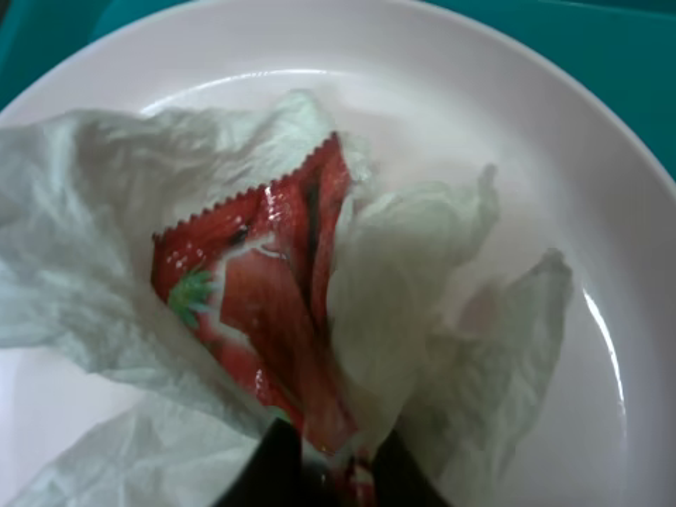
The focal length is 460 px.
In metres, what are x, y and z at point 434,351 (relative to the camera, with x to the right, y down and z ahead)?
(0.022, 0.022, 0.103)

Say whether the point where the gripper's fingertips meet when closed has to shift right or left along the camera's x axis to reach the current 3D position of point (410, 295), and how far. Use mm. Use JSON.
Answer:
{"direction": "right", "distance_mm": 18}

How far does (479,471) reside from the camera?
9.5 centimetres

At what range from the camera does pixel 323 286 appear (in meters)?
0.104

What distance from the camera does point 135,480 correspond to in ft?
0.344

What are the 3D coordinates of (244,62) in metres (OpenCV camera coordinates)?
(-0.024, -0.048, 0.115)

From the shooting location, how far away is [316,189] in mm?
110

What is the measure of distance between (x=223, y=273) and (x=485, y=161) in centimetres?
6.8

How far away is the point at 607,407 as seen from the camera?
9.6 centimetres

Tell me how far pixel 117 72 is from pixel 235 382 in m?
0.082

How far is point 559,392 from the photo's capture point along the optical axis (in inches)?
3.85

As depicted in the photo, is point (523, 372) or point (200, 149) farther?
point (200, 149)

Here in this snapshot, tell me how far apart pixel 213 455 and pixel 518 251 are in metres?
0.084

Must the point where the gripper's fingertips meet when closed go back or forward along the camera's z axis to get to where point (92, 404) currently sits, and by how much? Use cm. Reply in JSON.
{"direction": "forward", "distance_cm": 1.9}

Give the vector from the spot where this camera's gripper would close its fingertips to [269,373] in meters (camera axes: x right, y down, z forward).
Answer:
(-0.014, -0.007, 0.009)

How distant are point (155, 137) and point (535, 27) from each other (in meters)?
0.100

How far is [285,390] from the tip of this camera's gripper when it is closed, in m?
0.013

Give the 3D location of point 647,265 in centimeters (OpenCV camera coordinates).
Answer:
(6.2, 0.2, 9.2)

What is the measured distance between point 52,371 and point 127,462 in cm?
3.3

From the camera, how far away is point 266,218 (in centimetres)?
11.2

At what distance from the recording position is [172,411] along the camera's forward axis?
0.357ft

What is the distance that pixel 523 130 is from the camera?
0.100m

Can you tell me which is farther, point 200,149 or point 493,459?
point 200,149

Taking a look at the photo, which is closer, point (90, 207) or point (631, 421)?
point (631, 421)

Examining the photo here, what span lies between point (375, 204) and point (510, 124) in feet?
0.114
